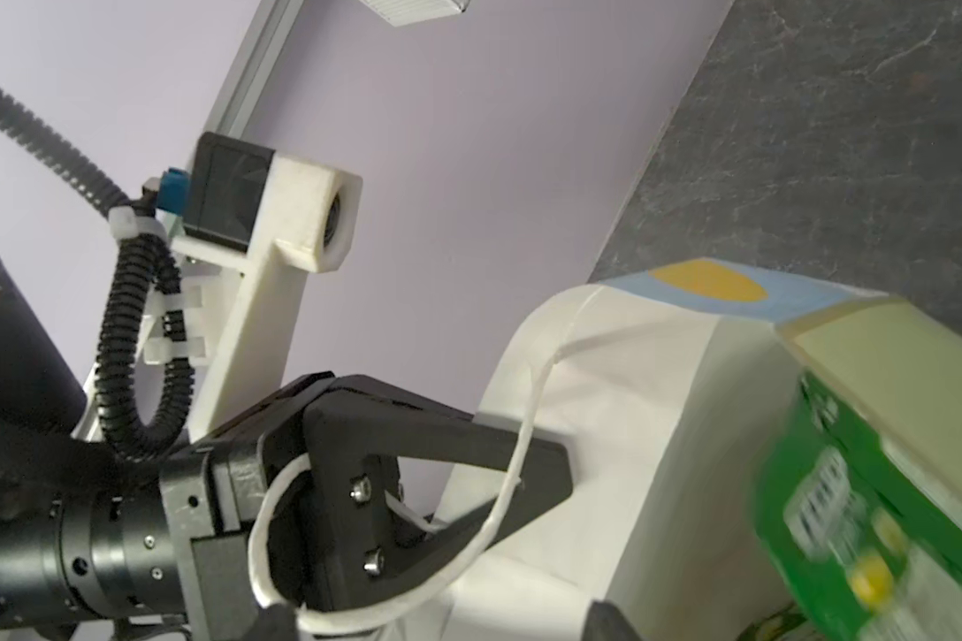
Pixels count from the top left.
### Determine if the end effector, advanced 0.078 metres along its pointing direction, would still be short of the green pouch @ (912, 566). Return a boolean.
false

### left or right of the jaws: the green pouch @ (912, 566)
right

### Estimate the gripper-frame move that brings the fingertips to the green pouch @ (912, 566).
0.139 metres to the right / 0.054 metres down / 0.062 metres forward

